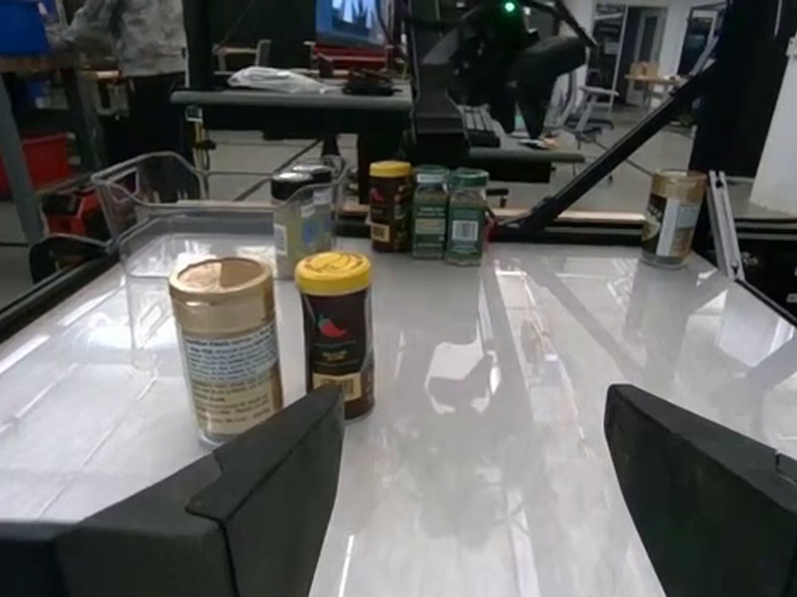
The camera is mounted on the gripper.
To slide the tan-lidded jar at 226,346 toward the centre of the photo, which side of it should I push, left or right?
Answer: Left.
If this photo were mirrored horizontally, on which side of the gripper would the yellow-lidded jar at 334,334 appear, right or left?
Answer: Right.
